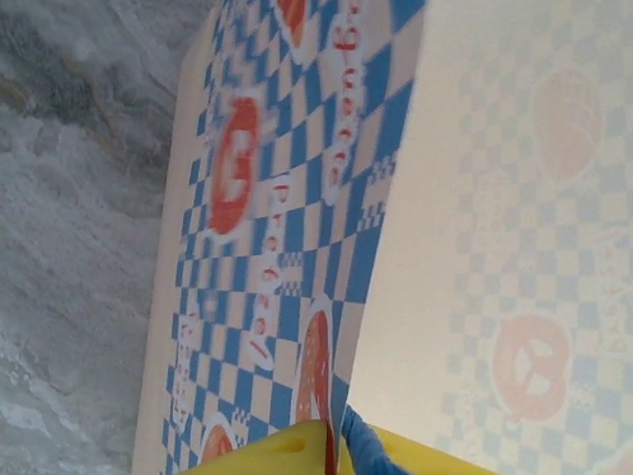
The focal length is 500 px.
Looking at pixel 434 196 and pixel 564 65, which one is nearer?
pixel 564 65

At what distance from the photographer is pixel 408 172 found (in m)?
0.326

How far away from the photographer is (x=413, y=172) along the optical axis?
1.058 feet

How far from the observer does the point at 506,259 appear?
0.260 meters

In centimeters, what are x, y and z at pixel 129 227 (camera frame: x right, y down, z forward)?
(-11.9, -0.6, 31.8)

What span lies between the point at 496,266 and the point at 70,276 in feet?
0.813

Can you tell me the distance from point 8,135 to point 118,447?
0.199m

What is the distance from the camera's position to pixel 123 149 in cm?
32.0

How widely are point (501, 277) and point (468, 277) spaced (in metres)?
0.022

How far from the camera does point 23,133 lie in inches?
11.66

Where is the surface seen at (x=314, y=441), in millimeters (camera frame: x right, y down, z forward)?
(0, 32, 78)

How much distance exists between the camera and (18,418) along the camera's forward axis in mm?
283

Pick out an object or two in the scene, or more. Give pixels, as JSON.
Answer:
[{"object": "bag", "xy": [277, 207]}]

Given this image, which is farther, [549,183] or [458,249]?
[458,249]

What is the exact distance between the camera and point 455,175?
292 millimetres

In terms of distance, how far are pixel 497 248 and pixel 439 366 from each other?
82 millimetres

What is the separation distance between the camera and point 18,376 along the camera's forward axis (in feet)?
0.935

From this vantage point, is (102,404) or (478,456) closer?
(478,456)
